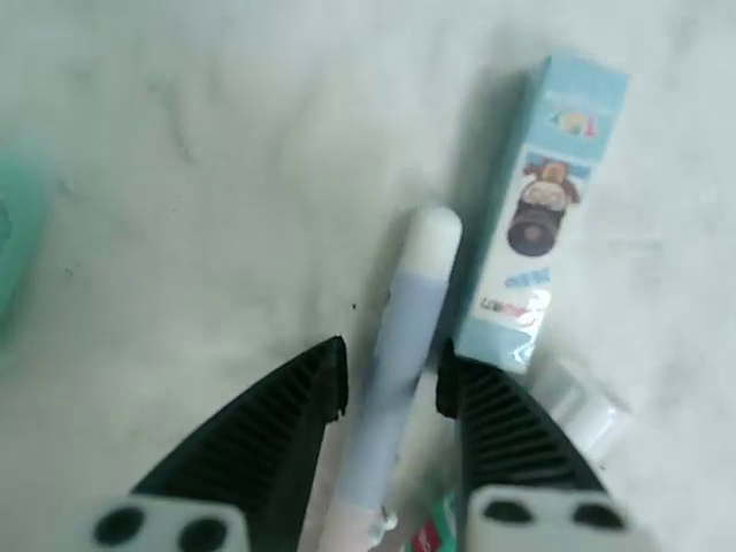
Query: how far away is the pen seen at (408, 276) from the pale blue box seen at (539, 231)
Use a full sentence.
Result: The straight-line distance between the pale blue box seen at (539, 231) and the pen seen at (408, 276) is 3.0 cm.
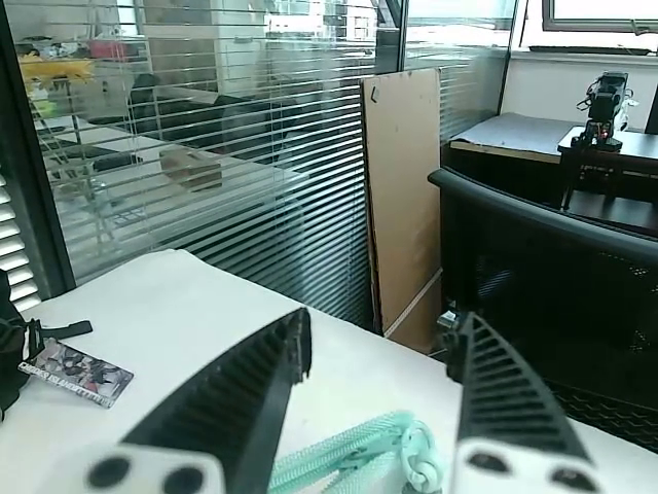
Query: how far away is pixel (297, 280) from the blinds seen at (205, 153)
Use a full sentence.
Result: The straight-line distance between the blinds seen at (205, 153) and pixel (297, 280) is 39.0 cm.
